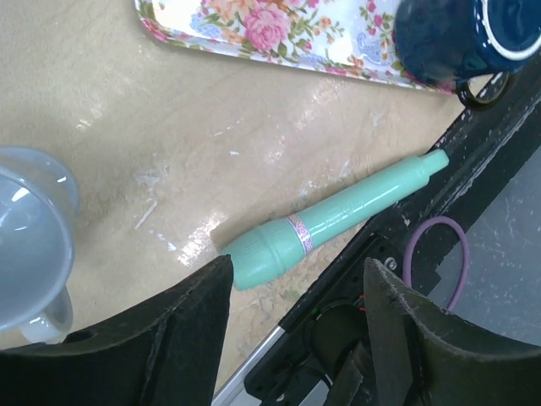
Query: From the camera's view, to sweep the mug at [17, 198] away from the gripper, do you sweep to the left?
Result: yes
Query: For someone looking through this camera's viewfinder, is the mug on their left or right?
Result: left
